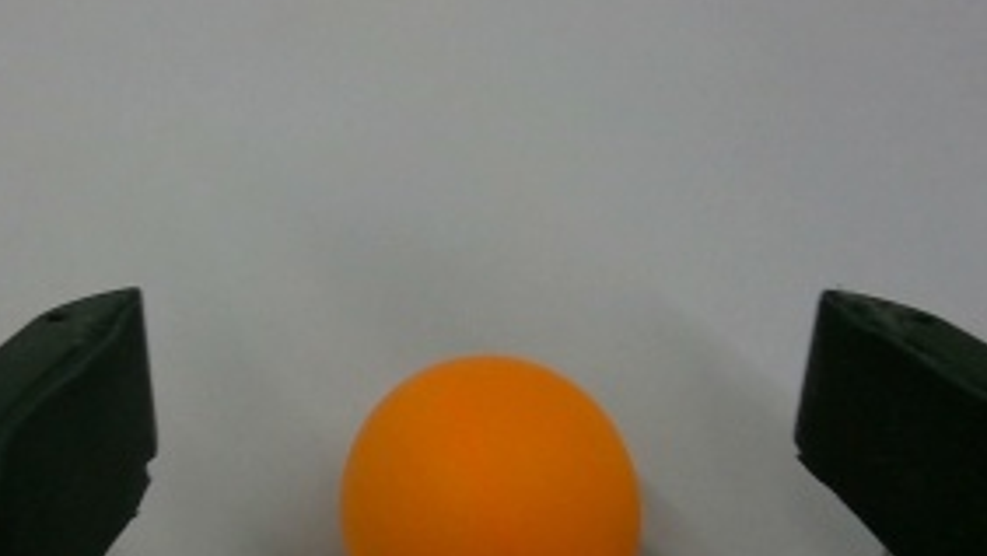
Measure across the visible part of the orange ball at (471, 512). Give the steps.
True span ≈ 3.8 cm
Edge pixels: (341, 512), (638, 512)
Span in pixels = 638 - 341 = 297 px
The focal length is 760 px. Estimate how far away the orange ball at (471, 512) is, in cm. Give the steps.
Distance from the camera = focal length × true span / span in pixels = 760 × 3.8 / 297 = 9.7 cm
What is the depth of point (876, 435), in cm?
8.3
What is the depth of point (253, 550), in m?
0.12
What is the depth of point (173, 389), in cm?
13.5
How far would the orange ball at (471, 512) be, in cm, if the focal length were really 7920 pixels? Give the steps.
Distance from the camera = focal length × true span / span in pixels = 7920 × 3.8 / 297 = 101.3 cm
